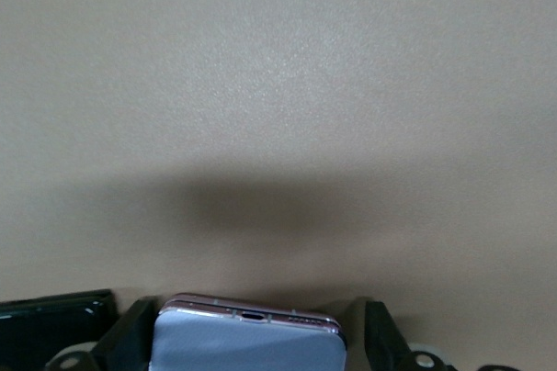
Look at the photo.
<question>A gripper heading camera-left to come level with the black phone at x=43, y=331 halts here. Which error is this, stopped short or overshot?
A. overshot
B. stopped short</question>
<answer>B.</answer>
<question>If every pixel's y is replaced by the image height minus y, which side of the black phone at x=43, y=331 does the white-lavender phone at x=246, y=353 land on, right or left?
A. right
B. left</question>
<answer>A.</answer>
